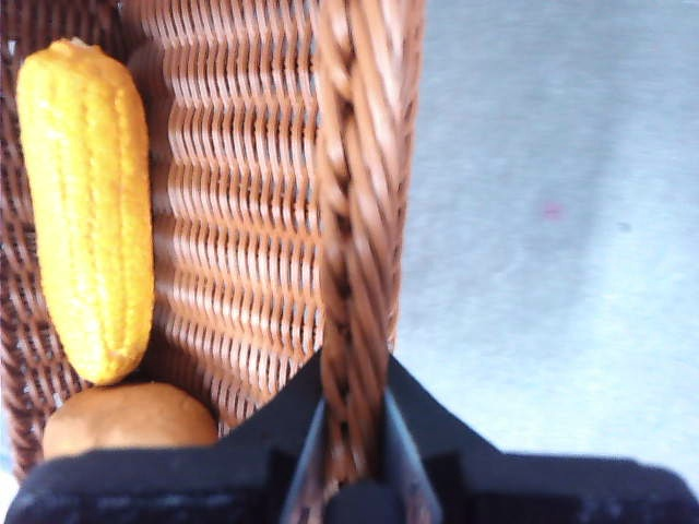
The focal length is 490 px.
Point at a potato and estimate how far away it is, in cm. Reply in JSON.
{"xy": [129, 418], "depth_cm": 19.7}
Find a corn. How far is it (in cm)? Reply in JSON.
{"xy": [85, 207], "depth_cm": 18.8}
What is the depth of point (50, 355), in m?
0.22
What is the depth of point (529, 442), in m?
0.29
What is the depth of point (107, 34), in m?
0.21
